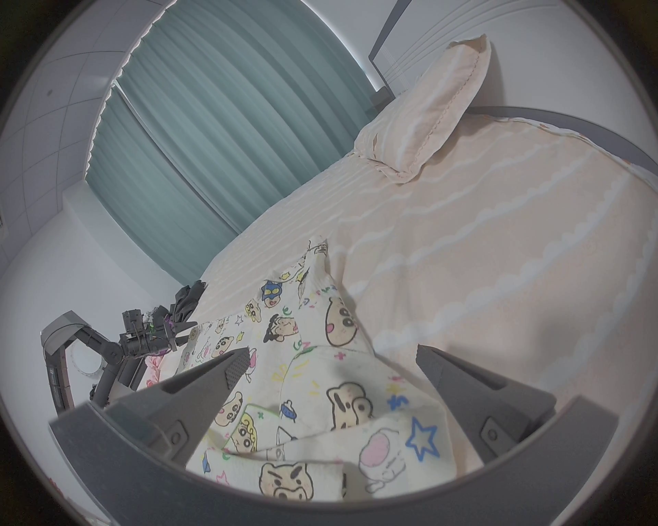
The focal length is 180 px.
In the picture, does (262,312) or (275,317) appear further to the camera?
(262,312)

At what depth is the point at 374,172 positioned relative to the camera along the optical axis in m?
0.431

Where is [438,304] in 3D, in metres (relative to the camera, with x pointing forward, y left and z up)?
(0.131, -0.091, -0.034)

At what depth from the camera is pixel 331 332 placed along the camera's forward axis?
14.9 centimetres

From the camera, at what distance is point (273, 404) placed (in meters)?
0.144

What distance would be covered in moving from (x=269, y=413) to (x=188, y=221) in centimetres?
216.6

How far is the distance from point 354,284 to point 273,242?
1.350 ft

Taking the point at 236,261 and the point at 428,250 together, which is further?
the point at 236,261

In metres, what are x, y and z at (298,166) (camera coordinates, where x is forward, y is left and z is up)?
(1.342, 0.253, 0.799)

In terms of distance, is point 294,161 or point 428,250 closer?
point 428,250

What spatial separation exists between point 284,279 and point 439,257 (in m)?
0.251

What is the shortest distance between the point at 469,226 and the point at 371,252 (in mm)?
120

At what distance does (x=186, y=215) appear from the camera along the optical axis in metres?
1.552

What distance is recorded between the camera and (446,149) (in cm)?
29.2

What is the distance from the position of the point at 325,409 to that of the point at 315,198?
61.5 centimetres

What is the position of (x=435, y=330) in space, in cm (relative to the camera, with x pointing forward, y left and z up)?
(11.9, -8.2, -5.2)

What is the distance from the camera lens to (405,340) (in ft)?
0.418

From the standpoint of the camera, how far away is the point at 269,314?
258 millimetres

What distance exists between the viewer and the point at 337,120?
1.152m

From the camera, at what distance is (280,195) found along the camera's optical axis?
1482 millimetres

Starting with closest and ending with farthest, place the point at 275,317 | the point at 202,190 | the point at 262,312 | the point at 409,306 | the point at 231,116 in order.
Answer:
the point at 409,306
the point at 275,317
the point at 262,312
the point at 231,116
the point at 202,190

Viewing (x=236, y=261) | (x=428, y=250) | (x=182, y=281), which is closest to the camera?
(x=428, y=250)

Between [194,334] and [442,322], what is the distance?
621 millimetres
